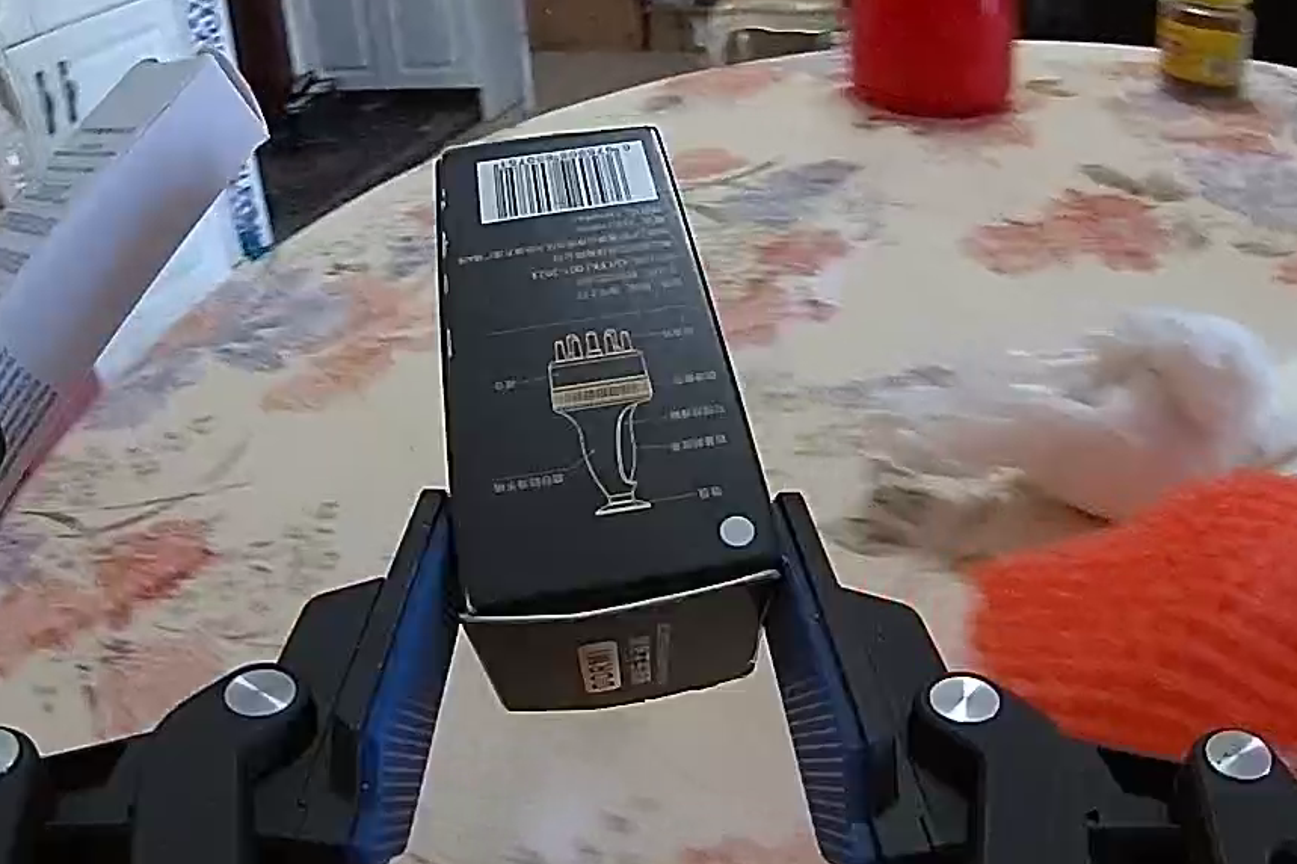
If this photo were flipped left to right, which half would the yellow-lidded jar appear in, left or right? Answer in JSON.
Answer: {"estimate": "left"}
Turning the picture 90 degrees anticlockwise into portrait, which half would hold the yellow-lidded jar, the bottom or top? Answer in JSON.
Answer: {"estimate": "top"}
